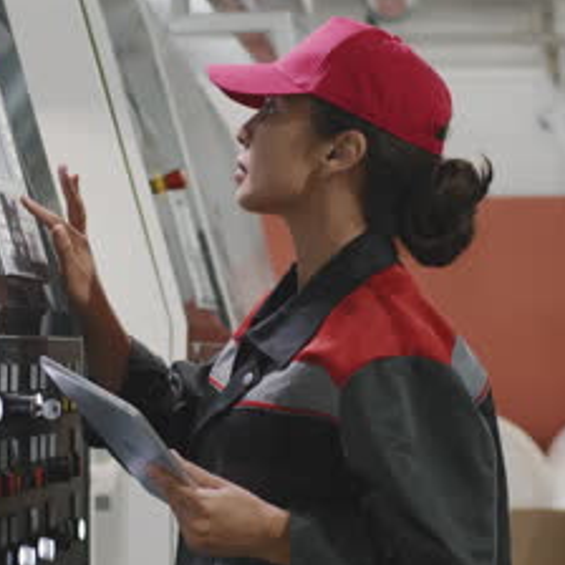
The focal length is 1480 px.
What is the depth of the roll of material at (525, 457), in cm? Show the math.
Endpoints: (509, 419), (521, 509)
True span ≈ 34.3 cm
Span in pixels = √((521 - 509)² + (509 - 419)²) = 91 px
Depth = focal length · true span / span in pixels = 1480 · 34.3 / 91 = 557.8 cm
